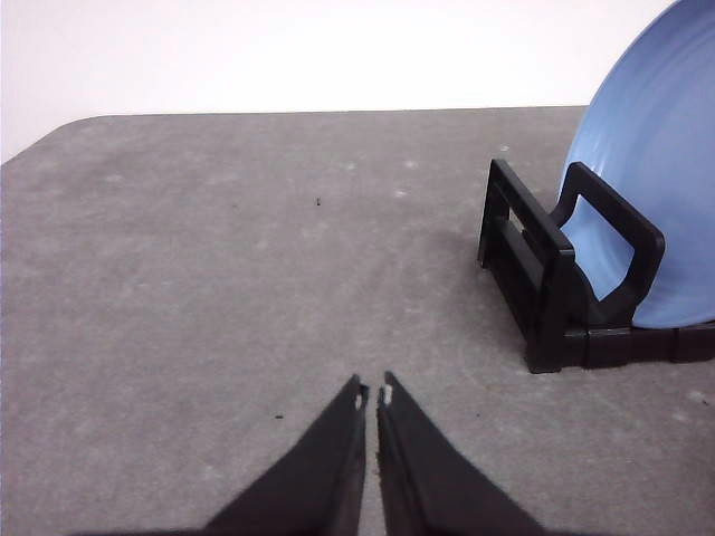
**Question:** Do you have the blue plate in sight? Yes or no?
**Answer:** Yes.

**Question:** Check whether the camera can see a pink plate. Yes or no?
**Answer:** No.

